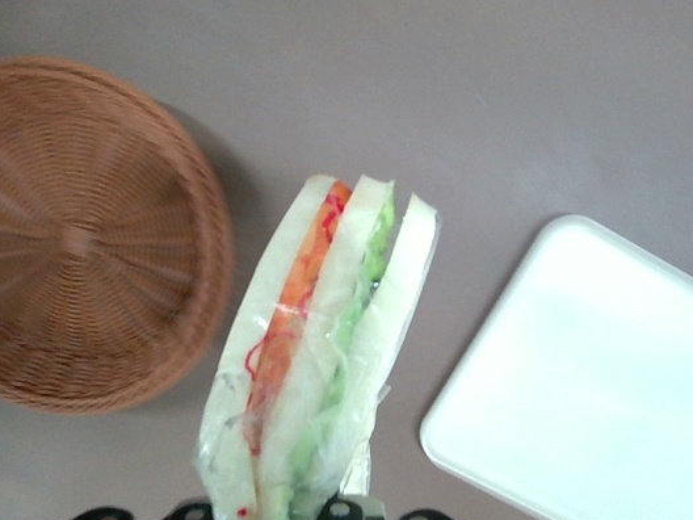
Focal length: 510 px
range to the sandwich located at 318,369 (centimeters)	14.1
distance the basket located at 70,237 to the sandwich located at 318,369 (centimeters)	39.6
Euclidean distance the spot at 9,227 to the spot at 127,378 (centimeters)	17.1
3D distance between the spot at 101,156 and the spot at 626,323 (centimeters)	48.6
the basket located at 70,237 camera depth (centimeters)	45.5
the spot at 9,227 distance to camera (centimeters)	45.7
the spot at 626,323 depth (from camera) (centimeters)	45.2
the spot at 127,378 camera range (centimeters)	44.2
